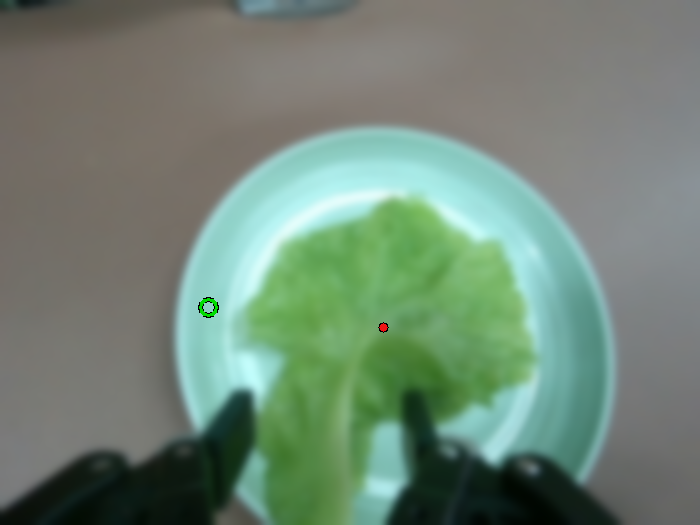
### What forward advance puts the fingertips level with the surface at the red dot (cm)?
2.7

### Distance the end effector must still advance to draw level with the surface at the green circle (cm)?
2.1

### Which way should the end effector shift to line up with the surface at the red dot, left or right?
right

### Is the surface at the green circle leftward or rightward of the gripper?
left

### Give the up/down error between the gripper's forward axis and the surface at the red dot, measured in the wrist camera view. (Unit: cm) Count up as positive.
3.3

